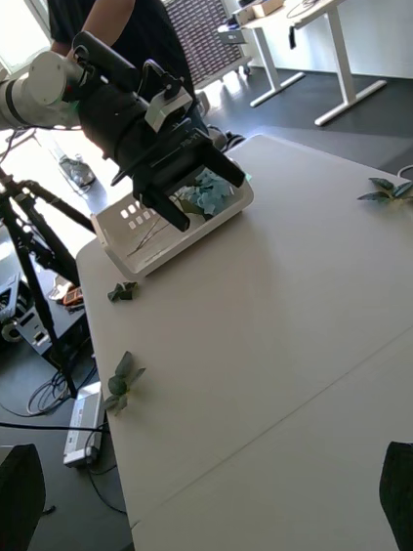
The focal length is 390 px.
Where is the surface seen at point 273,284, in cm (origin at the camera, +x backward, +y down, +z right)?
(-71.8, 1.7, 12.5)

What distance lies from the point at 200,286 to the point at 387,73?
8.971 ft

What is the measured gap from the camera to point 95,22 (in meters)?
1.109

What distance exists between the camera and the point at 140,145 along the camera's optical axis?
1.424ft

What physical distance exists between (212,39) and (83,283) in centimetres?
384.0

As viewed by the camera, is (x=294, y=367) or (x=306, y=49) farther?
(x=306, y=49)

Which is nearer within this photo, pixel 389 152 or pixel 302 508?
pixel 302 508

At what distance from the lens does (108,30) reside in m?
1.126

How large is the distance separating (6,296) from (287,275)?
2483 mm

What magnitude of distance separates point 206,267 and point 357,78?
9.371ft

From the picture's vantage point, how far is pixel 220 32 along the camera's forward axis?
323.6cm

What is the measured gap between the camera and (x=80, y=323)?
79.89 inches

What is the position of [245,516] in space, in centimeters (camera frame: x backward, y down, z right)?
(-46.1, 28.7, 4.7)

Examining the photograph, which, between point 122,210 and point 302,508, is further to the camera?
point 122,210

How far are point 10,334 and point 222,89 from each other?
3581mm

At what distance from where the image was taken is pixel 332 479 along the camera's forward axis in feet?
1.473

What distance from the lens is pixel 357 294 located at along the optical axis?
61.9 cm

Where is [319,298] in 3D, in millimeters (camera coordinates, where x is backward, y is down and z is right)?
(-647, 38, 190)

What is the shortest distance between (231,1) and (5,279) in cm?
350.2

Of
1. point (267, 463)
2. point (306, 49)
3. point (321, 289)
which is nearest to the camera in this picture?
point (267, 463)

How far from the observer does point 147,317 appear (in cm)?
81.5

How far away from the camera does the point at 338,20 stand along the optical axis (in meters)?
2.411

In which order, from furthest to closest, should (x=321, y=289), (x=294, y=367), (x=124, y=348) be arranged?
1. (x=124, y=348)
2. (x=321, y=289)
3. (x=294, y=367)
